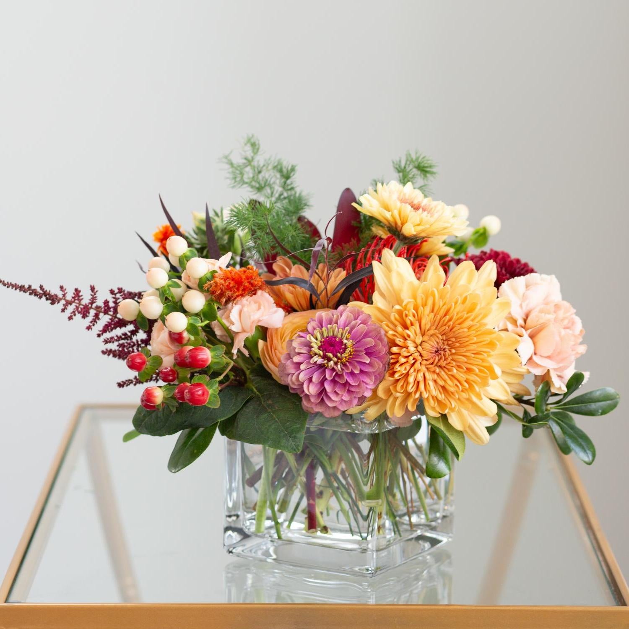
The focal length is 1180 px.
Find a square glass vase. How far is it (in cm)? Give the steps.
Pixel: (336, 497)
Endpoints: (225, 504), (451, 491)
Size in pixels = √((451 − 225)² + (504 − 491)²) = 226 px
Physical size ≈ 15.2 cm
Depth = focal length × physical size / size in pixels = 1180 × 15.2 / 226 = 79.4 cm
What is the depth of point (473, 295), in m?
0.70
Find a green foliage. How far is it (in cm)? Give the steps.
Pixel: (266, 201)
Endpoints: (246, 138), (290, 250)
Size in pixels = √((290 − 246)² + (250 − 138)²) = 120 px
Physical size ≈ 8.4 cm
Depth = focal length × physical size / size in pixels = 1180 × 8.4 / 120 = 82.6 cm
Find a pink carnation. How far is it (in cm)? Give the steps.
Pixel: (543, 328)
Endpoints: (524, 275), (565, 390)
Size in pixels = √((565 − 524)² + (390 − 275)²) = 122 px
Physical size ≈ 7.7 cm
Depth = focal length × physical size / size in pixels = 1180 × 7.7 / 122 = 74.5 cm
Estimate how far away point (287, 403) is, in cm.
72.4
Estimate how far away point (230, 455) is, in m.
0.82
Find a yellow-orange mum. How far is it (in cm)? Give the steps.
Pixel: (441, 343)
Endpoints: (390, 251), (475, 441)
Size in pixels = √((475 − 390)² + (441 − 251)²) = 208 px
Physical size ≈ 12.5 cm
Depth = focal length × physical size / size in pixels = 1180 × 12.5 / 208 = 70.9 cm
